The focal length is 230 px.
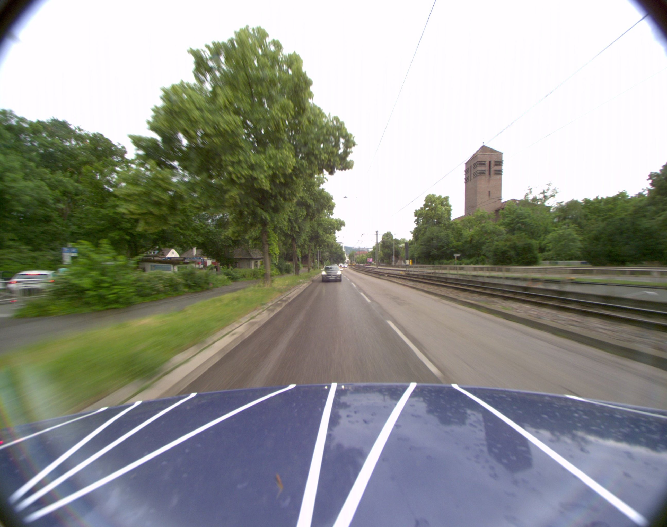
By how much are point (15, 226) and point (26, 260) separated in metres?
4.40

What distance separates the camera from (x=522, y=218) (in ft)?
146

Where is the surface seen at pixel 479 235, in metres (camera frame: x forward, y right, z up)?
(49.26, 30.45, 6.42)

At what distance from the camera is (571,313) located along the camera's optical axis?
7.31 meters

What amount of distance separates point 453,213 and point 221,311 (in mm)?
56737

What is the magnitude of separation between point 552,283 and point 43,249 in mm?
39450

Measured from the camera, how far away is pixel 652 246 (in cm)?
2204

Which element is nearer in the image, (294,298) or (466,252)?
(294,298)

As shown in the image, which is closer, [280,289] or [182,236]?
[280,289]

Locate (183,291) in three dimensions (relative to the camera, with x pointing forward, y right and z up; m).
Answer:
(12.13, -7.84, -1.29)

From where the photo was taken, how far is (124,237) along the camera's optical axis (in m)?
20.8

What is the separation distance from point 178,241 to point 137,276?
19161mm

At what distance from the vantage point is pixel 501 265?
34463mm

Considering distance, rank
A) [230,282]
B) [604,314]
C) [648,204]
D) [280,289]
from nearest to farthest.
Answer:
[604,314] → [280,289] → [230,282] → [648,204]

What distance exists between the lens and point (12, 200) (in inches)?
665

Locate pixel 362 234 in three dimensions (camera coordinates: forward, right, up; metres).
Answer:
(48.59, 5.82, 6.51)

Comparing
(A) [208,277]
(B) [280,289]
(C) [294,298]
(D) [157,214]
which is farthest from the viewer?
(A) [208,277]

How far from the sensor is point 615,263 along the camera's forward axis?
2348cm

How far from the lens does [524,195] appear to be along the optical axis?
48.3 meters

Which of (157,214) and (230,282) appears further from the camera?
(230,282)

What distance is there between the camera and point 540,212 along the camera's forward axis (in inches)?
1901

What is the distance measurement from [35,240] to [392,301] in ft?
95.7

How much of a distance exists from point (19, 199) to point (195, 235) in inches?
517
